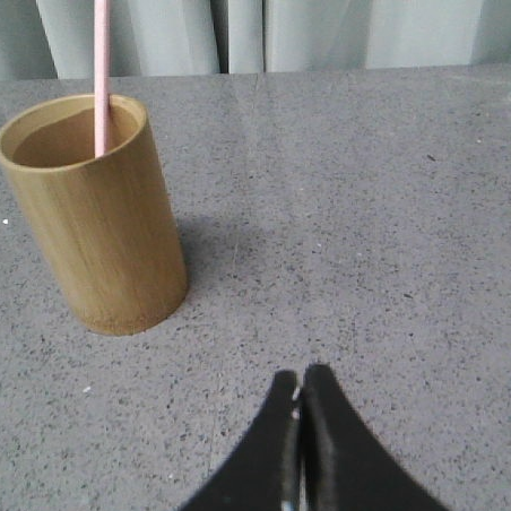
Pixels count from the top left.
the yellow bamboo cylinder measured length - 0.15 metres
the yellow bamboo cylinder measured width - 0.08 metres
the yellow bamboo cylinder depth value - 0.29 metres
